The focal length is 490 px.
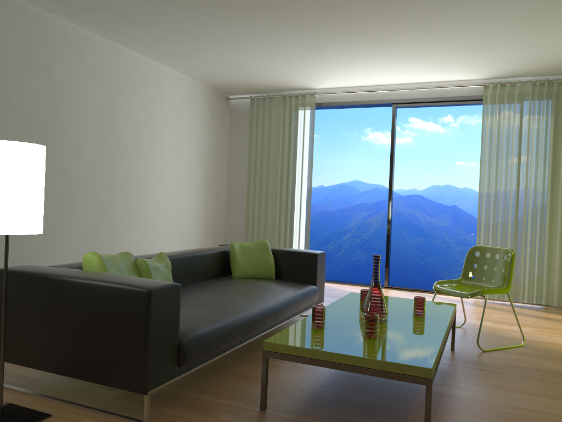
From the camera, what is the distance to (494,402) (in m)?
2.65

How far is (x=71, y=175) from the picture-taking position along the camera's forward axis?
4.58 m

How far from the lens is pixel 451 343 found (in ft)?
11.9

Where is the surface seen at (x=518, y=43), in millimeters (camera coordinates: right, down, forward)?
(2228, -1565, 4558)

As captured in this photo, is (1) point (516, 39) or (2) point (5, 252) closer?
(2) point (5, 252)

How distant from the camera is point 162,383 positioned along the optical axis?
7.51 feet

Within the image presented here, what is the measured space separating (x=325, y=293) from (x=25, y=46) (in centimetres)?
399

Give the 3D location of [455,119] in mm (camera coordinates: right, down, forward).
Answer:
(4283, -2239, 11925)

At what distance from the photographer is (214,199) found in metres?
6.99

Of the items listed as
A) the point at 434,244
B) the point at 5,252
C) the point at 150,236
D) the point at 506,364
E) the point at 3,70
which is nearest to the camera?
the point at 5,252

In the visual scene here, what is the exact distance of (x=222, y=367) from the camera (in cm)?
303

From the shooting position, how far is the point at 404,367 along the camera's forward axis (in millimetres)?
2144

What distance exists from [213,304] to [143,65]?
134 inches

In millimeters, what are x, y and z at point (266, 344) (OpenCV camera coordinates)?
(-72, 659, 2409)

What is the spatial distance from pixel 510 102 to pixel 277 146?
2987 mm

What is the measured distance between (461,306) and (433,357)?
337 cm

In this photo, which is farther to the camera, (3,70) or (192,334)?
(3,70)

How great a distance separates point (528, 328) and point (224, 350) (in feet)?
10.1

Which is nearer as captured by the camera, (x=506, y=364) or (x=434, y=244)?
(x=506, y=364)

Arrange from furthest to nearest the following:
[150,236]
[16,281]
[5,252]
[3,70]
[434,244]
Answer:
[434,244] → [150,236] → [3,70] → [16,281] → [5,252]

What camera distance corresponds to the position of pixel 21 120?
4.08m

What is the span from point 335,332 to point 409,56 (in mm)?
3492

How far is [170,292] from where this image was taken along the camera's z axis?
7.61 feet
